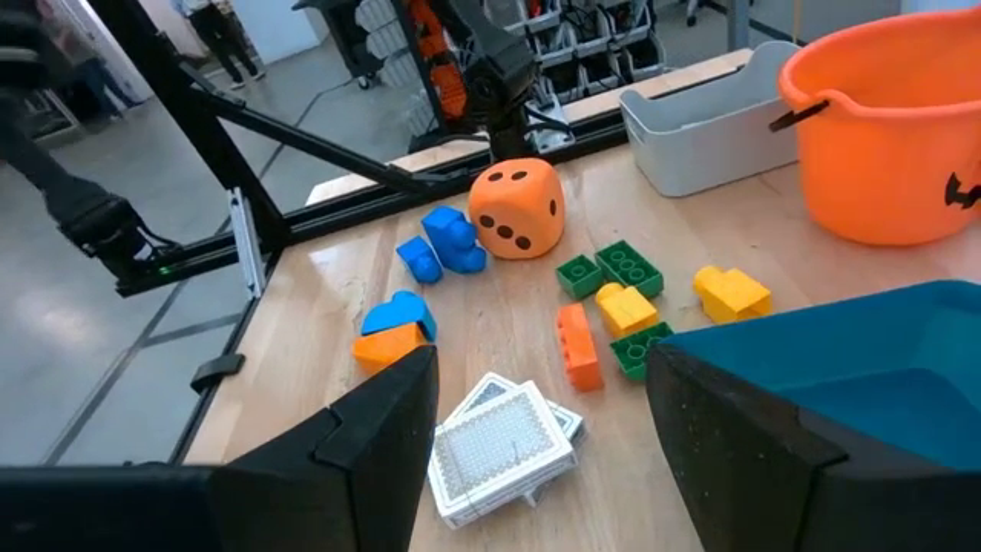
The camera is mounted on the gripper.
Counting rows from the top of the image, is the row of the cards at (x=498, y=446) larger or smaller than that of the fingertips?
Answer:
larger
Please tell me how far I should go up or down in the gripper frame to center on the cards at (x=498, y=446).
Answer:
down by 6.3 inches
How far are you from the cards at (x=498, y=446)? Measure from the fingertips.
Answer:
9.1 inches
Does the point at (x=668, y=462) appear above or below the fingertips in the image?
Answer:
below
